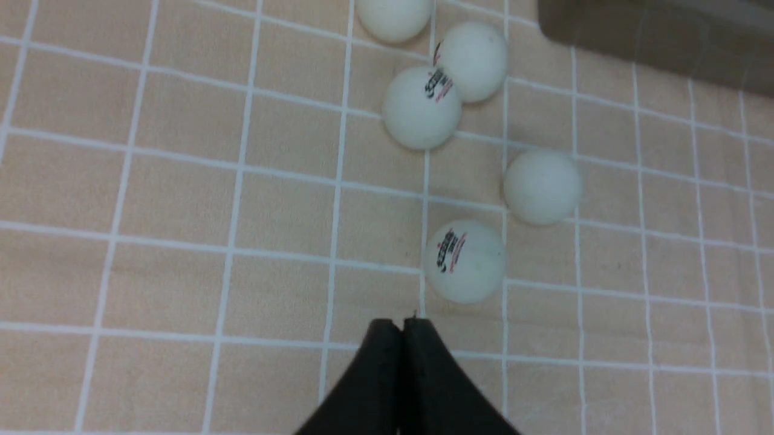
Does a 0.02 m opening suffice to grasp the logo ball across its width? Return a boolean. False
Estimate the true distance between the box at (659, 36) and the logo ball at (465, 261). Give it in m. 0.177 m
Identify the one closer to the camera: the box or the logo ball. The logo ball
